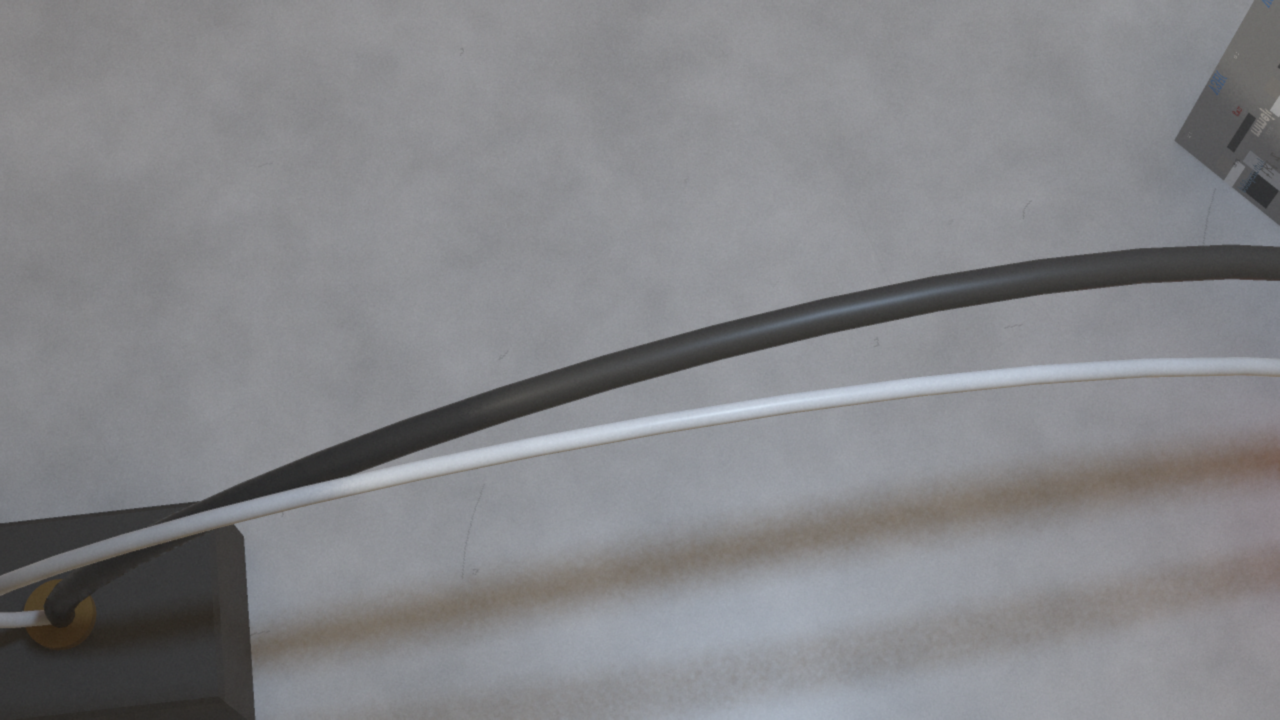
The camera is separated from the surface at <391, 514> by 829 mm.
Judging by eye, the surface at <107, 699> is 747 mm from the camera.
From the lens, the surface at <740, 442> is about 836 mm away.
